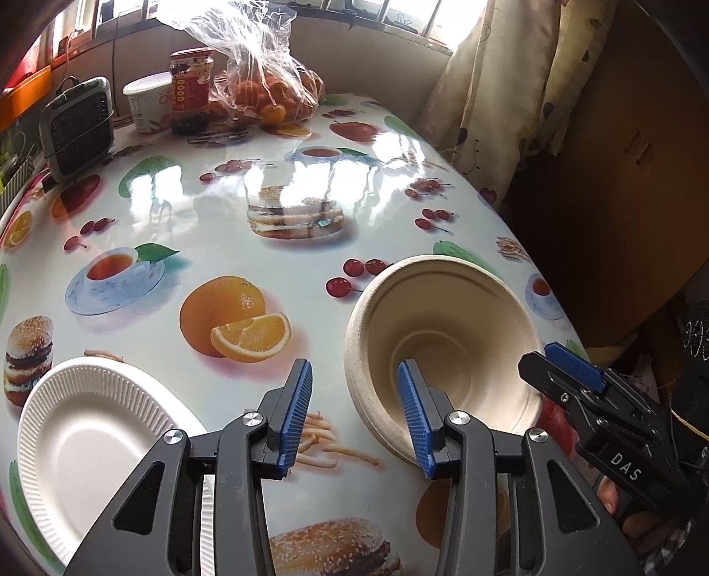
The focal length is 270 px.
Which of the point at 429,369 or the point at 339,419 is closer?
the point at 339,419

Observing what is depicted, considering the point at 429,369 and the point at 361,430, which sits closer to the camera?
the point at 361,430

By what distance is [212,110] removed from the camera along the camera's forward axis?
309mm

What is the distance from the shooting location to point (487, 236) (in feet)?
1.015

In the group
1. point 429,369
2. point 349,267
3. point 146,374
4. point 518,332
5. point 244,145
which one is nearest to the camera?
point 146,374

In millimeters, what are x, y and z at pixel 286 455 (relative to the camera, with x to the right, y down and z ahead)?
(-19, 46, 69)

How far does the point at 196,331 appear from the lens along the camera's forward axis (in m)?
0.163

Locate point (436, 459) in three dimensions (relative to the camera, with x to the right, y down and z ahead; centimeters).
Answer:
(2.4, 4.6, 6.5)

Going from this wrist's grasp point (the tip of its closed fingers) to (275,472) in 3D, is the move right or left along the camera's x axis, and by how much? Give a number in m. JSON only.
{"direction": "left", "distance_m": 0.022}

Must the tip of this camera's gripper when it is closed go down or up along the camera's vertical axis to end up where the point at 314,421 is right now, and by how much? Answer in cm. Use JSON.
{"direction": "down", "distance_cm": 4.2}

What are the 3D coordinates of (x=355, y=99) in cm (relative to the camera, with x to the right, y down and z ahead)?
(0.7, -43.5, 48.7)

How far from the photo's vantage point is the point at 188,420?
0.116m

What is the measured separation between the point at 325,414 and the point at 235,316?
90 millimetres

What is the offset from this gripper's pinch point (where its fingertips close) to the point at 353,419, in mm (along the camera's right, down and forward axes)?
(1, 43, 31)

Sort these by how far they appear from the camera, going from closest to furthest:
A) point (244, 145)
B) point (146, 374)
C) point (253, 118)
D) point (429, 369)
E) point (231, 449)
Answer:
point (231, 449) < point (146, 374) < point (429, 369) < point (244, 145) < point (253, 118)

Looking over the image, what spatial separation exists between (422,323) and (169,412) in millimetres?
166

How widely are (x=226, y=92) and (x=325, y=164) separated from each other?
23.2 centimetres

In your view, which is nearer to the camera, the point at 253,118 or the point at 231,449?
the point at 231,449

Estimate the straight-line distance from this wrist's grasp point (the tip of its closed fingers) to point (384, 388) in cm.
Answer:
4.3

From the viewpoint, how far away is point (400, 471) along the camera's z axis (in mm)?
148

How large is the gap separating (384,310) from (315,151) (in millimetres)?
273

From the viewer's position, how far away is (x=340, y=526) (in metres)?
0.121

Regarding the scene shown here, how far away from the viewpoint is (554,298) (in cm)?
28.4

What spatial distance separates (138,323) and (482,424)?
212 millimetres

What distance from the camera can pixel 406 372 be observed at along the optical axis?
105mm

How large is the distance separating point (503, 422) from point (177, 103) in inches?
19.67

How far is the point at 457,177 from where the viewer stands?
37.6 centimetres
